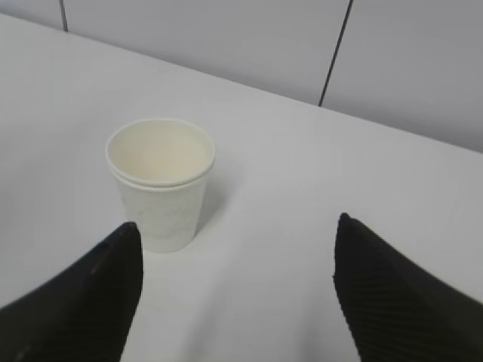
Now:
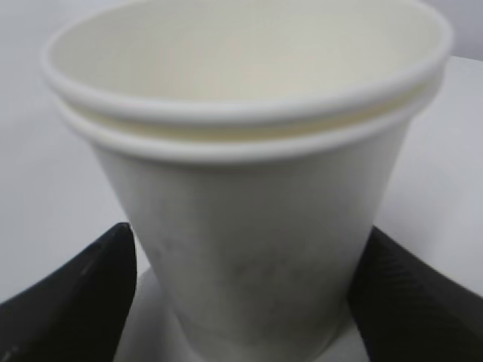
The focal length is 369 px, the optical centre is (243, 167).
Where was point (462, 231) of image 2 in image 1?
[244, 183]
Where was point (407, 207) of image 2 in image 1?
[225, 175]
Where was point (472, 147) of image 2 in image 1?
[254, 145]
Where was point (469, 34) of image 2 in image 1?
[264, 75]
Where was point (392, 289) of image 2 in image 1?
on the gripper
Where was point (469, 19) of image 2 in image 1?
[263, 68]
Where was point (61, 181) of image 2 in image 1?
[53, 174]
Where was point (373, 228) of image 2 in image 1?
on the gripper
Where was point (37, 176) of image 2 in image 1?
[35, 172]
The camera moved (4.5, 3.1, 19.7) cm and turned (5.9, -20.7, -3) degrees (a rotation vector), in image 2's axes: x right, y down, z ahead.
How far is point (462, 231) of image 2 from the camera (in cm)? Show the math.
Match in image 1: (244, 183)
Lens distortion: small
Corrected for the turn = (244, 183) rotated by (-5.9, 20.7, 3) degrees = (382, 228)
Shift in x = 382 - 462 = -80 px
Pixels from centre = 382 - 243 = 139 px
Depth = (focal length · move right - pixels from centre · move ahead) / shift = (369 · 4.5 - 139 · 19.7) / (-80) = (1660.5 - 2738.3) / (-80) = -1077.8 / (-80) = 13.5 cm
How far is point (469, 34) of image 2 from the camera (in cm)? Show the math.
Match in image 1: (264, 75)
Lens distortion: small
Corrected for the turn = (264, 75) rotated by (-5.9, 20.7, 3) degrees = (409, 113)
Shift in y = 113 - 34 = 79 px
Pixels from centre = 113 - 167 = -54 px
Depth = (focal length · move down - pixels from centre · move ahead) / shift = (369 · 3.1 - (-54) · 19.7) / 79 = (1143.9 - (-1063.8)) / 79 = 2207.7 / 79 = 27.9 cm
